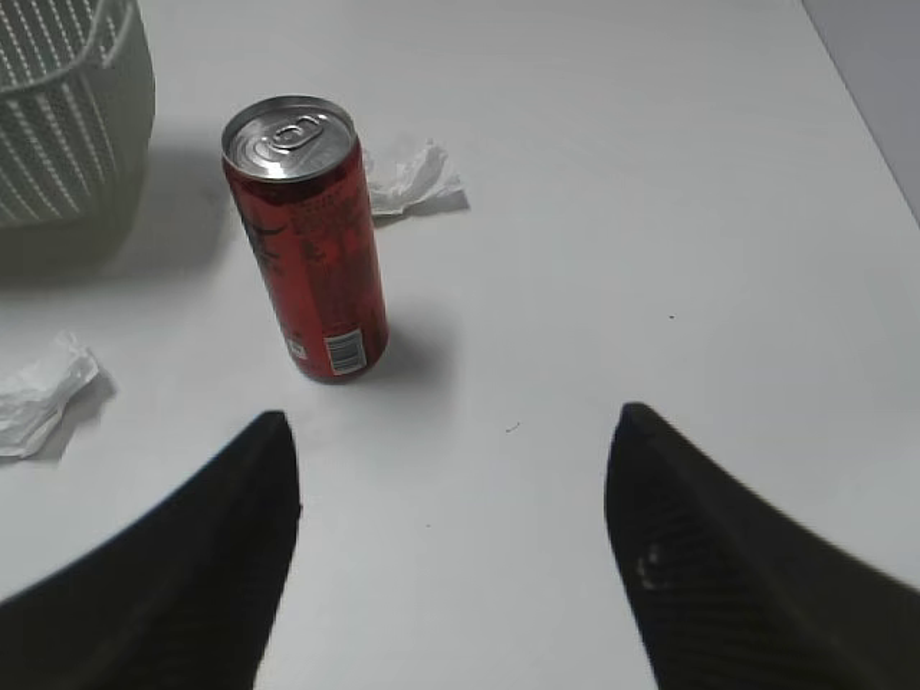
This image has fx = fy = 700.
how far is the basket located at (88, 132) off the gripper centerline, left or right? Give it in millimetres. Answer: 187 mm to the left
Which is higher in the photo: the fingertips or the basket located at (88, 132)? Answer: the basket located at (88, 132)
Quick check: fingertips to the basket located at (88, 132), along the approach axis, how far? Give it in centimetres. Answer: 28.4 cm
